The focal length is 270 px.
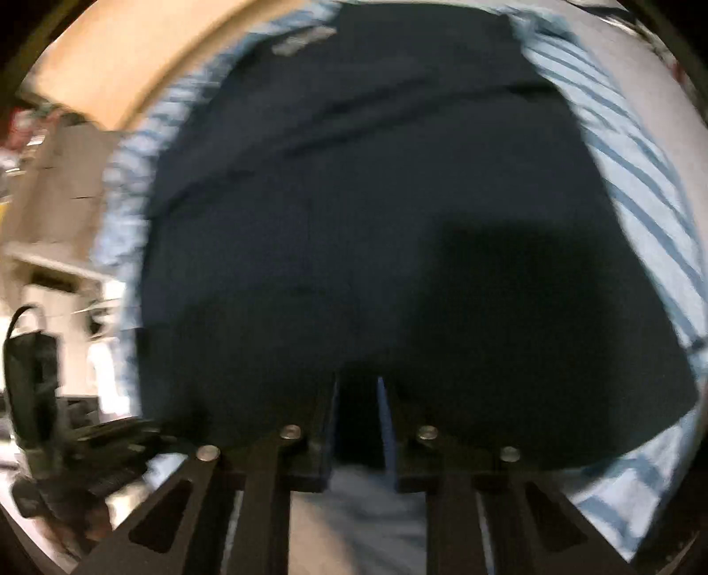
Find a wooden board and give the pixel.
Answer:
[110, 58]

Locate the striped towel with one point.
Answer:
[641,177]

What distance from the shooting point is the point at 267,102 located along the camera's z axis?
0.23 meters

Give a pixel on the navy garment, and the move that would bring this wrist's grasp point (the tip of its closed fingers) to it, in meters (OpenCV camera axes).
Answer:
[354, 199], offset (-0.001, -0.110, 0.050)

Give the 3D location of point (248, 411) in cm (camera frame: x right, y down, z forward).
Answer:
(-8.1, 8.0, 19.0)

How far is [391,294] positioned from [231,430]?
175 mm

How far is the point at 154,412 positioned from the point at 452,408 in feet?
1.11

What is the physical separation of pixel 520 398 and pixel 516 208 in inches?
4.33

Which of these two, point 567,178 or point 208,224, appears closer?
point 567,178

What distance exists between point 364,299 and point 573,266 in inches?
4.56

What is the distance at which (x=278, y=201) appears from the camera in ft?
0.68

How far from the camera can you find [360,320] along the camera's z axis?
0.15 m

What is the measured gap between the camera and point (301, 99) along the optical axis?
0.21 m

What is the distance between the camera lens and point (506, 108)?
14.4 centimetres

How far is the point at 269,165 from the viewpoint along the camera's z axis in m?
0.22

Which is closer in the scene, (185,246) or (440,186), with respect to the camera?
(440,186)

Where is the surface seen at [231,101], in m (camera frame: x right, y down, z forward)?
(-0.164, -0.274, 0.262)

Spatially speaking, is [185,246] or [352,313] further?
[185,246]

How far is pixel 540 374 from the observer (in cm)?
10.7

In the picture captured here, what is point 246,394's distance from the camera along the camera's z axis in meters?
0.19
